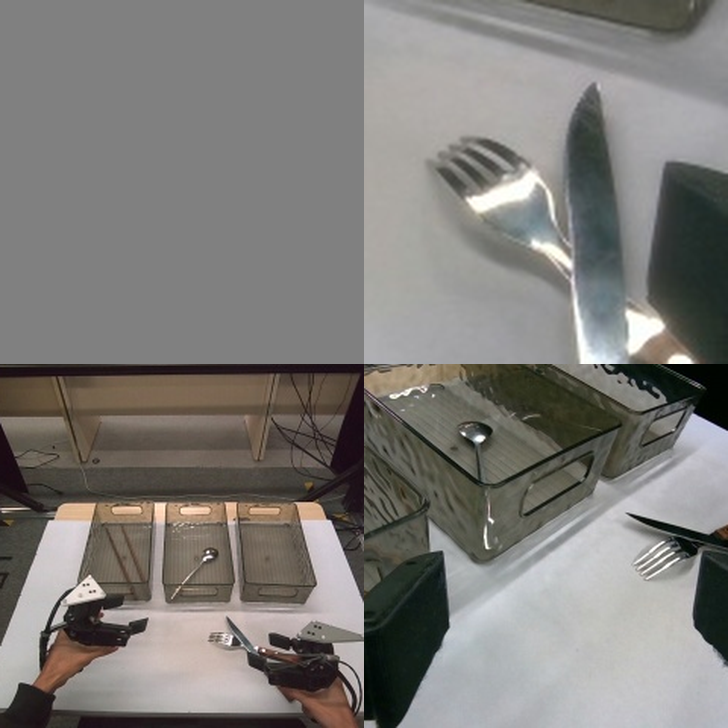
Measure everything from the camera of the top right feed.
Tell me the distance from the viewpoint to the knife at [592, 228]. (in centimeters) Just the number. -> 19.5
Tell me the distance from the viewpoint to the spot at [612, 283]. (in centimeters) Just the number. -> 18.5
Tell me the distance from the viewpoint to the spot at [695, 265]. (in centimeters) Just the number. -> 9.7
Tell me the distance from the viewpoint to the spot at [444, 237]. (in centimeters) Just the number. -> 21.1
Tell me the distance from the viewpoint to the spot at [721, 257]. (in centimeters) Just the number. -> 9.1
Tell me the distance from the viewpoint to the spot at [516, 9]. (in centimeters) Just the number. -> 28.3
